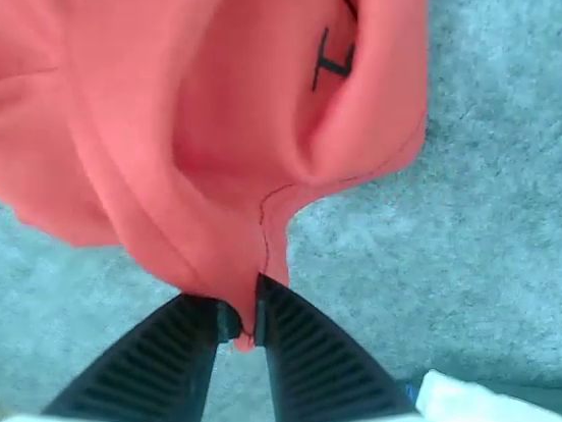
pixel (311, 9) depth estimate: 6 inches.
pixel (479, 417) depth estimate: 8 inches.
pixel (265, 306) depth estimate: 5 inches.
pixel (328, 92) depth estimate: 6 inches.
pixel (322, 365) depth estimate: 4 inches.
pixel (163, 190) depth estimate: 5 inches.
